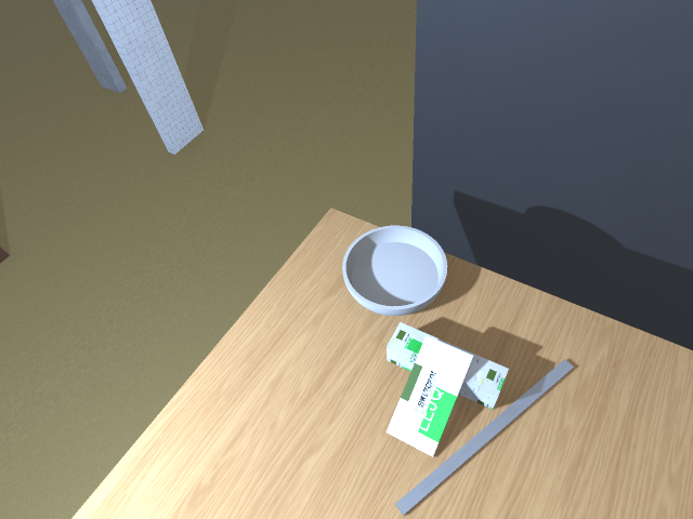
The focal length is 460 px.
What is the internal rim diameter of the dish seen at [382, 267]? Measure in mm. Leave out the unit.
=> 128
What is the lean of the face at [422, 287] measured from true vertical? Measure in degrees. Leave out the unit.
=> 90
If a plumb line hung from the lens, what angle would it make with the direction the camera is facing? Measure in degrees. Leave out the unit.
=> 38
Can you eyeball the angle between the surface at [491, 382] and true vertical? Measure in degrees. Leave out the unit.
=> 90
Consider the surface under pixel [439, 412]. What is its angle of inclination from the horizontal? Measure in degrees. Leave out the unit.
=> 26
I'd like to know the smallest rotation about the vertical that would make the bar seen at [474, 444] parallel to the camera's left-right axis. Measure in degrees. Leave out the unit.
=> 36
